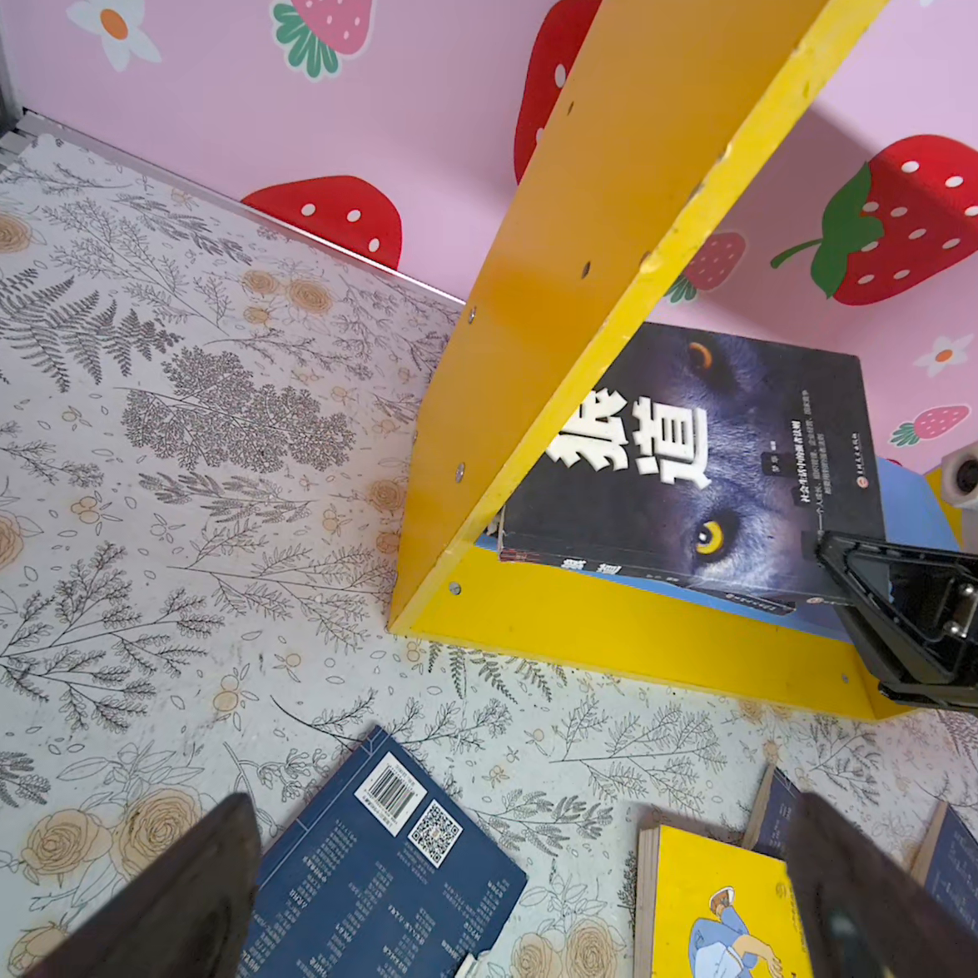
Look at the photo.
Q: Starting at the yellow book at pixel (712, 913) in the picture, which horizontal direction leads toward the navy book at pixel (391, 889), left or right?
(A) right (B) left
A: (B)
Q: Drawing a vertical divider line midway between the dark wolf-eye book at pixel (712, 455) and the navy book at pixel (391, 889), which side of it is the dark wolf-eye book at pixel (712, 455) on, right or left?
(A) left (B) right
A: (B)
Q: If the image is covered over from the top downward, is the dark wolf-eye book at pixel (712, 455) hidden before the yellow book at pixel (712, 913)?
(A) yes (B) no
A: (A)
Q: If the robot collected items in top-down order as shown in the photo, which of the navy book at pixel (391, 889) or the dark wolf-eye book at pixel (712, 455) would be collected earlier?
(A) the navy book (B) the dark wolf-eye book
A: (B)
